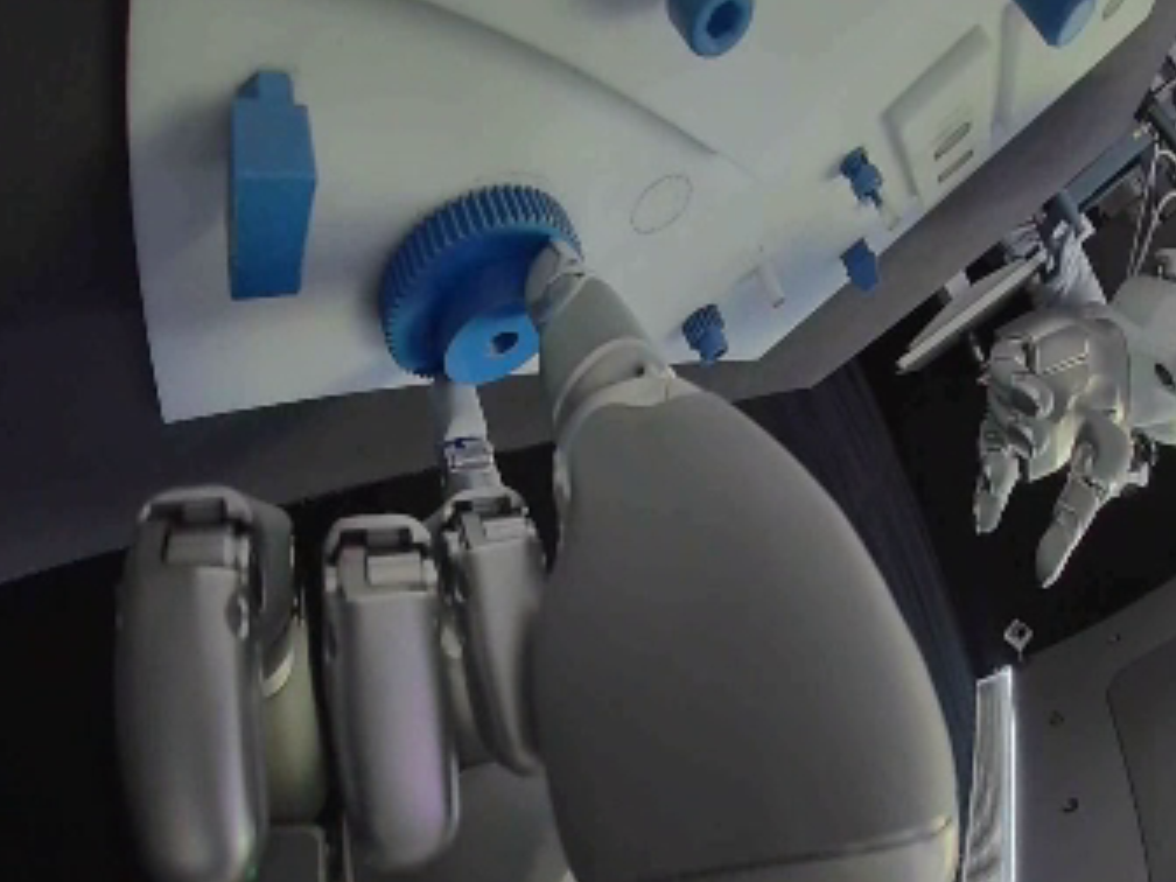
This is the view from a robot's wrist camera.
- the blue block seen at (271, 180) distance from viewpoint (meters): 0.05
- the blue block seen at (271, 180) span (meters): 0.03
